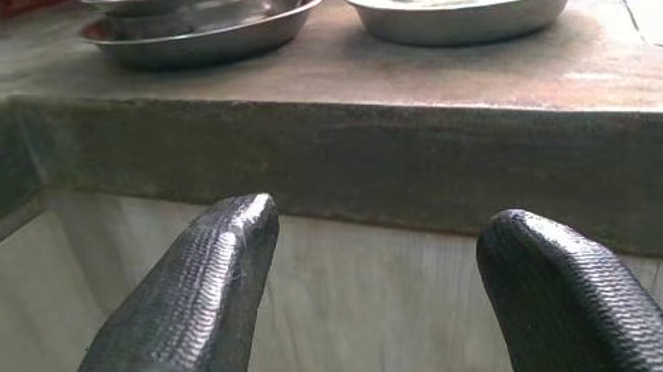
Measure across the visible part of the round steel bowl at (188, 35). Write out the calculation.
Physical size ≈ 14.3 cm
Edge pixels: (104, 52), (308, 12)
Apparent size = √((308 - 104)² + (52 - 12)²) = 208 px
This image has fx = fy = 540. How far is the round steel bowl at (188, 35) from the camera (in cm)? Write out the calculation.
Distance = focal length · physical size / apparent size = 540 · 14.3 / 208 = 37.1 cm
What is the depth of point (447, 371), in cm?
38.6
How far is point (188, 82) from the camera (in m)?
0.35
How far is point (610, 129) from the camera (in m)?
0.24
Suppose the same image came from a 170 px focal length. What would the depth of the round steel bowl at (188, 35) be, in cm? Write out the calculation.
Distance = focal length · physical size / apparent size = 170 · 14.3 / 208 = 11.7 cm
